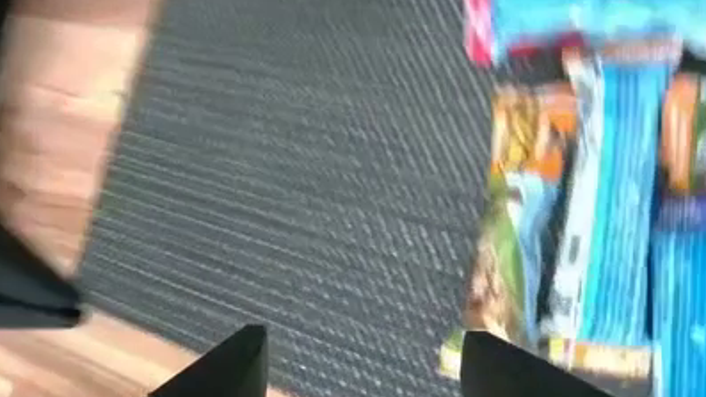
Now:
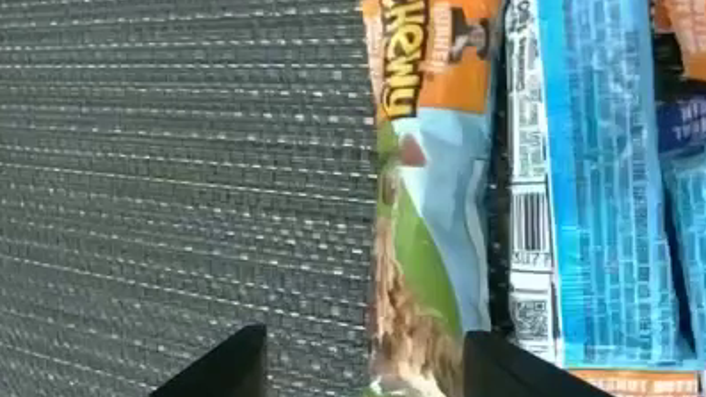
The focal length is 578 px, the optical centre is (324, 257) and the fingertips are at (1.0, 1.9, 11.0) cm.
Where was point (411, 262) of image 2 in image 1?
[504, 255]
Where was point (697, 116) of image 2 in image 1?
[672, 211]
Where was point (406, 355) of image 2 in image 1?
[489, 310]
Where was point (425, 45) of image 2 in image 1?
[533, 141]
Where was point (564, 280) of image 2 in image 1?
[587, 285]
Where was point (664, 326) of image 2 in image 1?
[638, 319]
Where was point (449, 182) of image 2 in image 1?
[531, 216]
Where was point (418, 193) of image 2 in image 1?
[516, 218]
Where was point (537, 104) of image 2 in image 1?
[587, 187]
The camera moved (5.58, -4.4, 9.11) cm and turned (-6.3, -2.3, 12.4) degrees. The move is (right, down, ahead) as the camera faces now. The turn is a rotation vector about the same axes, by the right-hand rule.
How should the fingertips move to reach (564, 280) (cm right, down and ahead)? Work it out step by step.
In image 1: (587, 285)
Lens distortion: small
Without the rotation = (587, 285) rotated by (6.3, 2.3, -12.4) degrees = (610, 161)
Parallax in y = 161 - 280 = -119 px
Pixels from centre = 161 - 257 = -96 px
Depth = (focal length × move down - pixels from centre × move ahead) / parallax = (578 × (-4.4) - (-96) × 9.11) / (-119) = (-2543.2 - (-874.56)) / (-119) = -1668.64 / (-119) = 14.0 cm
Right of the camera = (x - centre x) × depth / focal length = (564 - 324) × 14.0 / 578 = 5.8 cm
Down from the camera = (y - centre y) × depth / focal length = (280 - 257) × 14.0 / 578 = 0.6 cm
Offset = (right, down, depth) - fingertips = (5.8, 0.6, 14.0) - (1.0, 1.9, 11.0) = (4.8, -1.3, 3.0) cm
Between the fingers? no
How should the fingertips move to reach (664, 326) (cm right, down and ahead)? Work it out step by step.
In image 1: (638, 319)
Lens distortion: small
Without the rotation = (638, 319) rotated by (6.3, 2.3, -12.4) degrees = (668, 183)
Parallax in y = 183 - 326 = -143 px
Pixels from centre = 183 - 257 = -74 px
Depth = (focal length × move down - pixels from centre × move ahead) / parallax = (578 × (-4.4) - (-74) × 9.11) / (-143) = (-2543.2 - (-674.14)) / (-143) = -1869.06 / (-143) = 13.1 cm
Right of the camera = (x - centre x) × depth / focal length = (664 - 324) × 13.1 / 578 = 7.7 cm
Down from the camera = (y - centre y) × depth / focal length = (326 - 257) × 13.1 / 578 = 1.6 cm
Offset = (right, down, depth) - fingertips = (7.7, 1.6, 13.1) - (1.0, 1.9, 11.0) = (6.7, -0.3, 2.1) cm
Between the fingers? no
